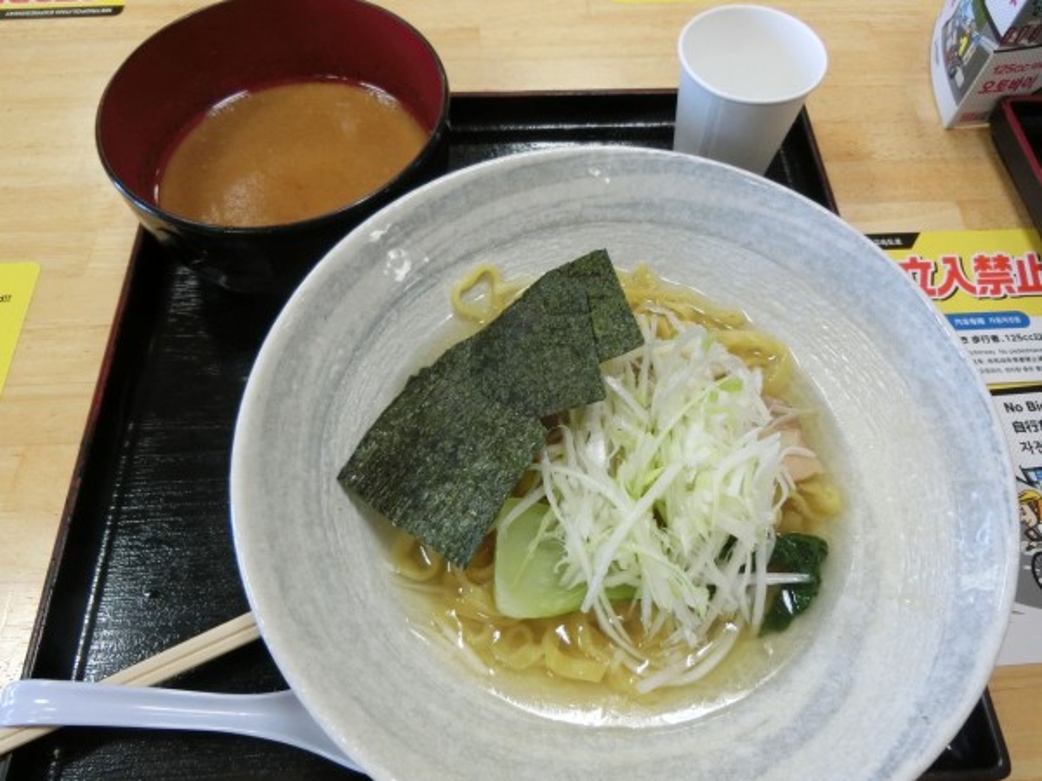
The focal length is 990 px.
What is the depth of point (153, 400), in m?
0.33
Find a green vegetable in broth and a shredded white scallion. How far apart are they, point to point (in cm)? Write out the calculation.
Green vegetable in broth: pixel (801, 564), depth ≈ 28.7 cm
Shredded white scallion: pixel (671, 492), depth ≈ 28.9 cm
Difference in the image plane ≈ 4.3 cm
Depth difference = 28.9 - 28.7 = 0.2 cm
Distance = √(difference in the image plane² + depth difference²) = √(4.3² + 0.2²) = 4.3 cm
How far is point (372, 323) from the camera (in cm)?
30.2
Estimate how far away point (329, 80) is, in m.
0.37
